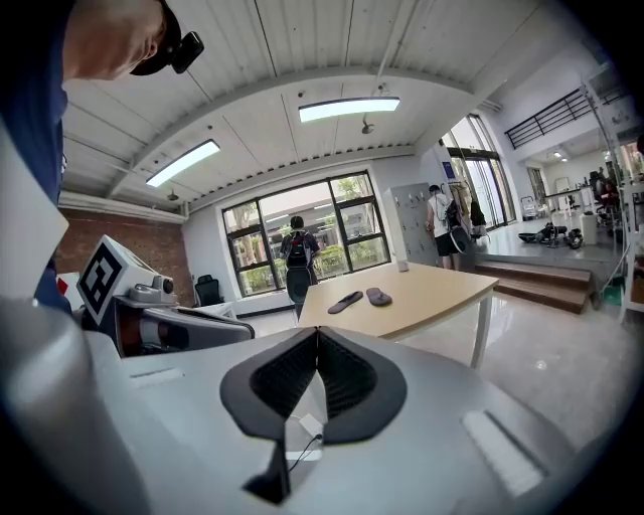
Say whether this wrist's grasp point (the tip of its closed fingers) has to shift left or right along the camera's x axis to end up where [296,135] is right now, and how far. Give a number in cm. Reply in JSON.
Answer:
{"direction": "left", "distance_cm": 35.2}

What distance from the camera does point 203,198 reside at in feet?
8.87

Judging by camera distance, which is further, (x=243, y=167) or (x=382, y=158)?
(x=382, y=158)

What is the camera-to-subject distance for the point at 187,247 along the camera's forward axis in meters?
2.82

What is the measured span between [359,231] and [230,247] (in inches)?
112.93

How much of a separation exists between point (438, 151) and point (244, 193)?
467.5 cm

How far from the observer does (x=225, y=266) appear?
9.348 ft

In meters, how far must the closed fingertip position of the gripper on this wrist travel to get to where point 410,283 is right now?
0.91

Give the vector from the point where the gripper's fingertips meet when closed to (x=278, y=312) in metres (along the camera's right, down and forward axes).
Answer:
(-0.819, 1.159, 2.656)

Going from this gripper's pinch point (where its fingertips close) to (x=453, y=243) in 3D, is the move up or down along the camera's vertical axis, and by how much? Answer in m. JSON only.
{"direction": "up", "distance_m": 0.152}

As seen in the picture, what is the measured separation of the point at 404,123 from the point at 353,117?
101.7cm

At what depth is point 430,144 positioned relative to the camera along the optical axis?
2235mm

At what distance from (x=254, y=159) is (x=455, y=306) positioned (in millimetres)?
2965

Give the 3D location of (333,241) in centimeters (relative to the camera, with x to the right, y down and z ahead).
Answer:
(27.5, -18.2, 313.7)

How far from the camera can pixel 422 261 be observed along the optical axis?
240.1 centimetres

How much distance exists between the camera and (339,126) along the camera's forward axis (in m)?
1.90

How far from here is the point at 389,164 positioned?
2.81 metres

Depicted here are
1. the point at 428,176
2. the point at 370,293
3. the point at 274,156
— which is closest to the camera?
the point at 370,293

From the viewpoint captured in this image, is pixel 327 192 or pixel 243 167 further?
pixel 327 192

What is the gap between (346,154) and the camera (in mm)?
2685

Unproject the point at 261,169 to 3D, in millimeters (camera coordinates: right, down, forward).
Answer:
(-1124, -1538, 2545)

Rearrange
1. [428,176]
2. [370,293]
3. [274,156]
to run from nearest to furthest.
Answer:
1. [370,293]
2. [274,156]
3. [428,176]

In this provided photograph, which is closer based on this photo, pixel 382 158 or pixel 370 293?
pixel 370 293

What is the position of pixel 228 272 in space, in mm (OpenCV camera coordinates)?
(-1921, 454, 2859)

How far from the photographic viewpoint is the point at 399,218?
7.883 ft

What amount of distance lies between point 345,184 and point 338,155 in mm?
640

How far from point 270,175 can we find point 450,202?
10.268ft
